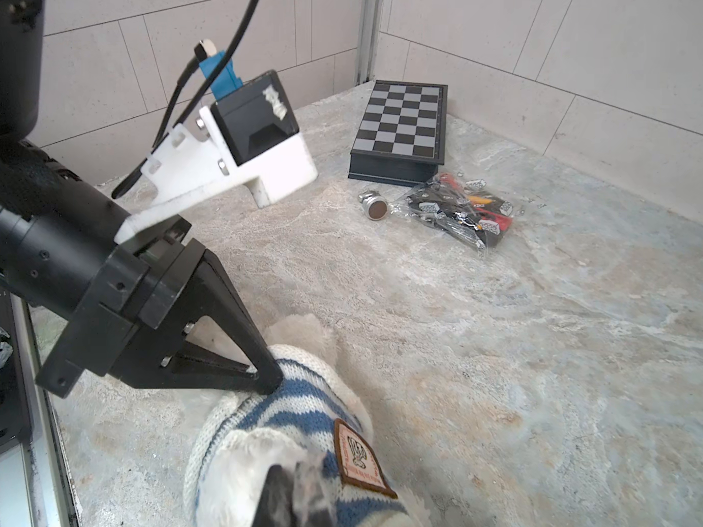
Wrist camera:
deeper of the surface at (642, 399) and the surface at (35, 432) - the surface at (642, 399)
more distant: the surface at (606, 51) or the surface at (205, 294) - the surface at (606, 51)
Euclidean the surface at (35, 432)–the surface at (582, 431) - 46 centimeters
